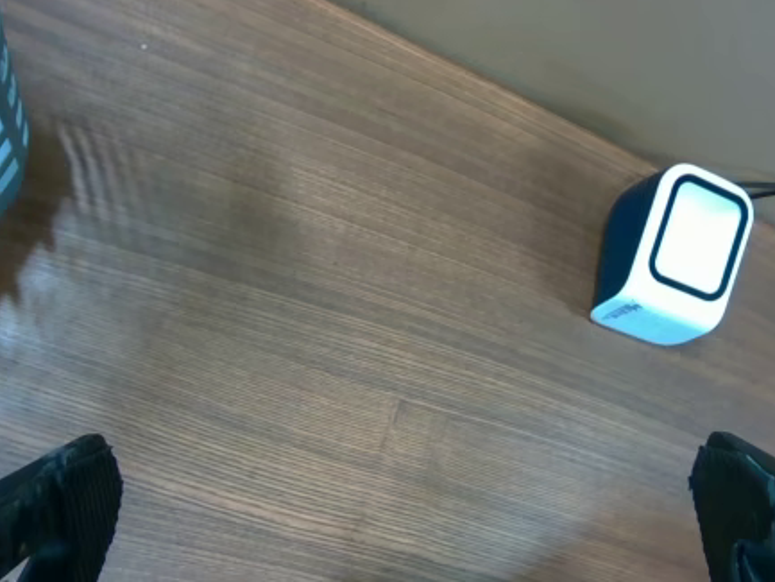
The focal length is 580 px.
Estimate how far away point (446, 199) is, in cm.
45.7
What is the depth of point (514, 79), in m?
0.499
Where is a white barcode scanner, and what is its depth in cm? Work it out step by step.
Location: (677, 235)
Edges: (643, 339), (698, 169)
Span in the image = √((698 - 643)² + (339 - 169)²) = 179 px
Physical span ≈ 13.9 cm
Distance from the camera = focal length · physical span / span in the image = 580 · 13.9 / 179 = 45.0 cm
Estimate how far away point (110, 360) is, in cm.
34.8
